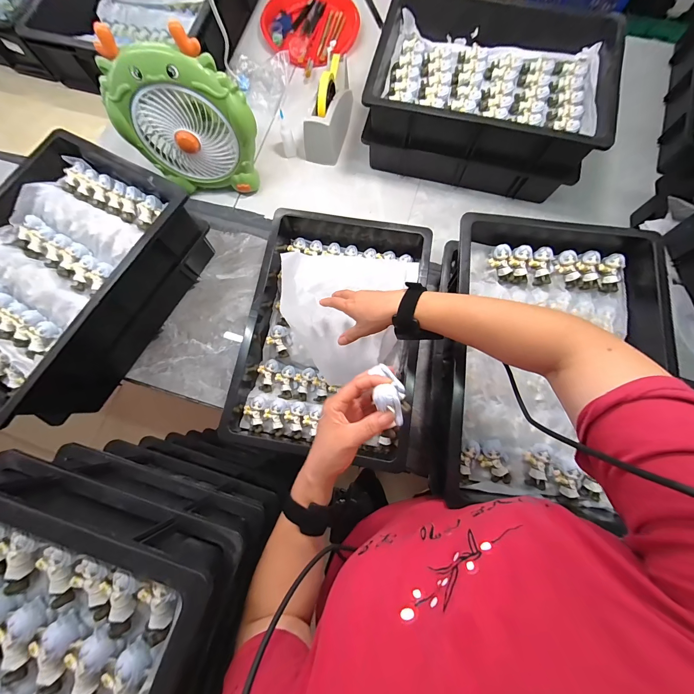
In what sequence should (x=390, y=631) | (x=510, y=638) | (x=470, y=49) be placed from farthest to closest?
(x=470, y=49)
(x=390, y=631)
(x=510, y=638)

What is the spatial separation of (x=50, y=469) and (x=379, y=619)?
1.248ft

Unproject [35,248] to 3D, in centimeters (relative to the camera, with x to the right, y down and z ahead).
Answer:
(-54.1, -17.1, 52.3)

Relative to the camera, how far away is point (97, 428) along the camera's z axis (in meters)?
1.35

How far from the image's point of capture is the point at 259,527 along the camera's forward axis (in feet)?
1.33

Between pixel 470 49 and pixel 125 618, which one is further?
pixel 470 49

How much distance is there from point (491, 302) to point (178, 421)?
1.71 metres

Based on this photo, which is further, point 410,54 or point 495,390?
point 410,54

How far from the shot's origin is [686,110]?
56.5 centimetres

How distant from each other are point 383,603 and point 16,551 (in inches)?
13.68

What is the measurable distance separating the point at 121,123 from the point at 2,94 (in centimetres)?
66.3

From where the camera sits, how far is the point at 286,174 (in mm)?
701

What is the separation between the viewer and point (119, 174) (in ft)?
1.80

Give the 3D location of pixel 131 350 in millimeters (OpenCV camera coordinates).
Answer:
(-418, 6, 585)

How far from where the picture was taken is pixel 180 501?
0.40 m

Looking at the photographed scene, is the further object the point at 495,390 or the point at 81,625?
the point at 495,390

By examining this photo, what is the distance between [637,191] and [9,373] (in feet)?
3.87

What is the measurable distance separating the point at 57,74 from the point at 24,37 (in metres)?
0.08

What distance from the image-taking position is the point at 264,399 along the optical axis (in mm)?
542

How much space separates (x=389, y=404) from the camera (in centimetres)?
30.9

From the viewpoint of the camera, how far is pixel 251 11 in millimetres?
793

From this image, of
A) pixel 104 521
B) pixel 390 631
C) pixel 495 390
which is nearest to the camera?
pixel 390 631

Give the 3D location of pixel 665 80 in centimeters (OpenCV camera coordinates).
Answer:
(67.3, -56.3, 63.6)
